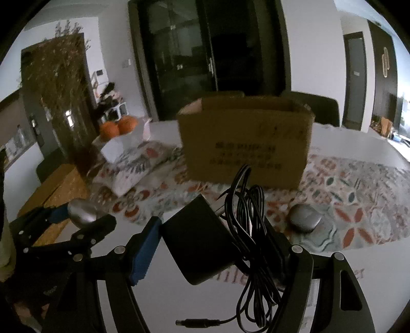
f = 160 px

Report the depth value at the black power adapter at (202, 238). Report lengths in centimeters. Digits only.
9.8
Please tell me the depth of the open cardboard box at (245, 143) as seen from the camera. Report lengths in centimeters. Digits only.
24.6
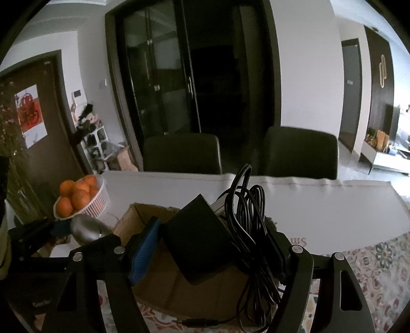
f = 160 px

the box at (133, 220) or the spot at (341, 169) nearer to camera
box at (133, 220)
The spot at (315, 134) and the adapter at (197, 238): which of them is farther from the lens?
spot at (315, 134)
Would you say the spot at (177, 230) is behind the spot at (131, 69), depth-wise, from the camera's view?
No.
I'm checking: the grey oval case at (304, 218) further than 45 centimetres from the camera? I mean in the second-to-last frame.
No.
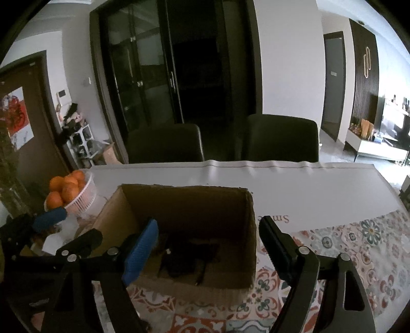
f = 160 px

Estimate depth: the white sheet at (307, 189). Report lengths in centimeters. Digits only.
40.1
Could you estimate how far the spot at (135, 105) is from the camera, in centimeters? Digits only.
138.1
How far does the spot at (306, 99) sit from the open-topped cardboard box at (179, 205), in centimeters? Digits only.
136.6
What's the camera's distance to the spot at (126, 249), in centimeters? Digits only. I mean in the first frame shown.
7.7
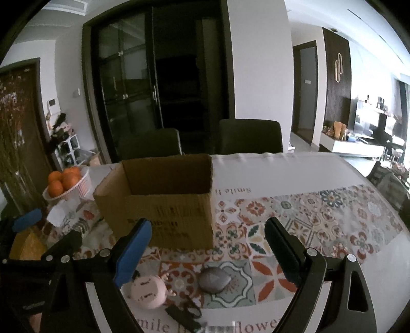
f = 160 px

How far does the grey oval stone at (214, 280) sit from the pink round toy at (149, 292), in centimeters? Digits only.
11.4
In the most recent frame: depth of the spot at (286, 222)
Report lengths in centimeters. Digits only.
34.6
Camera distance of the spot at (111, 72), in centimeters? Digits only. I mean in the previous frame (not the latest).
114.0
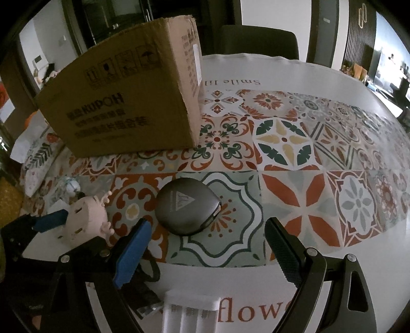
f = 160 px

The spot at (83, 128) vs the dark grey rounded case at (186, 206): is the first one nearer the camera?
No.
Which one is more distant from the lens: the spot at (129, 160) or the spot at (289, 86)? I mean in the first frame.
spot at (289, 86)
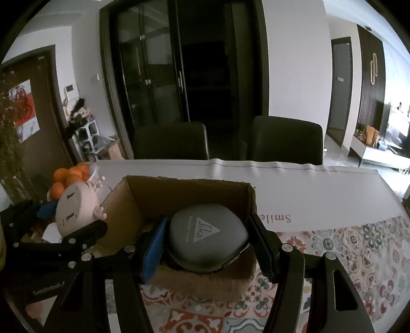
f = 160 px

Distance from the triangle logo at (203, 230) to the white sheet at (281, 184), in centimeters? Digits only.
40.8
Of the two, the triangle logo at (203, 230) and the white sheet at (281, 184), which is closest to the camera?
triangle logo
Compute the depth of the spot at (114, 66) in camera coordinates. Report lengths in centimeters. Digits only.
114.0
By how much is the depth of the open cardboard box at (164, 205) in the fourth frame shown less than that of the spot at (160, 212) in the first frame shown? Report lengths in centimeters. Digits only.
4.9
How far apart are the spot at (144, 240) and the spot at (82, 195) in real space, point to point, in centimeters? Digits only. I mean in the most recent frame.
9.4
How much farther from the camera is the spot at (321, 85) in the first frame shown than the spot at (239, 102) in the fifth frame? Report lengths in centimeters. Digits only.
72.8
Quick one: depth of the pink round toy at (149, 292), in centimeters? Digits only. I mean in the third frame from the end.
19.8
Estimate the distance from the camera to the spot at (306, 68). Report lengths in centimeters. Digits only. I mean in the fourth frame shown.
218.6
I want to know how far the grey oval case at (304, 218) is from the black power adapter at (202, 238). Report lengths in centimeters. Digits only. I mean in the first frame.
18.3
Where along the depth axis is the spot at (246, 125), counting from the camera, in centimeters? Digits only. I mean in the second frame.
141.2
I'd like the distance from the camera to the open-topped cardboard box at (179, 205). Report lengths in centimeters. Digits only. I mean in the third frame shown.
25.8
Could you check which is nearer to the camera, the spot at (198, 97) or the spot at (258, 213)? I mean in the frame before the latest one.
spot at (258, 213)
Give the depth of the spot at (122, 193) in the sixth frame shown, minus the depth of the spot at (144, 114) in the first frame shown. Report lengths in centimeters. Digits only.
-145.2
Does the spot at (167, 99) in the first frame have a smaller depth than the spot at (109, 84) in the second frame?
No.
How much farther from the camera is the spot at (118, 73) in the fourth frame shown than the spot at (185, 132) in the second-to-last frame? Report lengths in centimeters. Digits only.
102.8
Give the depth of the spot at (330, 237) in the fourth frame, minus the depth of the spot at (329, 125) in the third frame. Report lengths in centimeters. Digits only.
-209.1
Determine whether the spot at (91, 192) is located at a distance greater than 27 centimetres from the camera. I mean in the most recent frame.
No.
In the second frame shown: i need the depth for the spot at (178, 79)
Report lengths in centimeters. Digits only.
120.3
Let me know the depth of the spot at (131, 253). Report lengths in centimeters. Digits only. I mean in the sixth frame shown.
7.0
